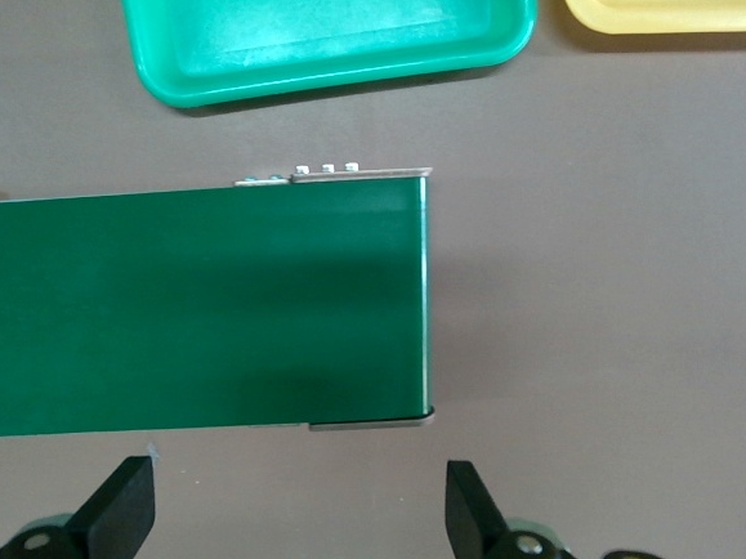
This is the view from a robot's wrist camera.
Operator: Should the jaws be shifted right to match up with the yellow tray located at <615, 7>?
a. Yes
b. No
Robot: a. Yes
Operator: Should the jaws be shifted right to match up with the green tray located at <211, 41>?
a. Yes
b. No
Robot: b. No
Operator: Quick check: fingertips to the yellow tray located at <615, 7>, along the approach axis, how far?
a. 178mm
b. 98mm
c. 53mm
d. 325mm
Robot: a. 178mm
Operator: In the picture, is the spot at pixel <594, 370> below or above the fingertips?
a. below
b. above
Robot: b. above
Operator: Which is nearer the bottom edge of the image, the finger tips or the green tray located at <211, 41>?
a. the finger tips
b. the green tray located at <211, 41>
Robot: a. the finger tips
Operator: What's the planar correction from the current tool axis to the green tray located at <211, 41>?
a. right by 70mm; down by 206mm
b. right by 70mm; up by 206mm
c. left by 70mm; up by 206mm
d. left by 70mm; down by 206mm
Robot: c. left by 70mm; up by 206mm
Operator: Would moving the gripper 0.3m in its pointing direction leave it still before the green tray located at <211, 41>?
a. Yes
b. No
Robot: b. No
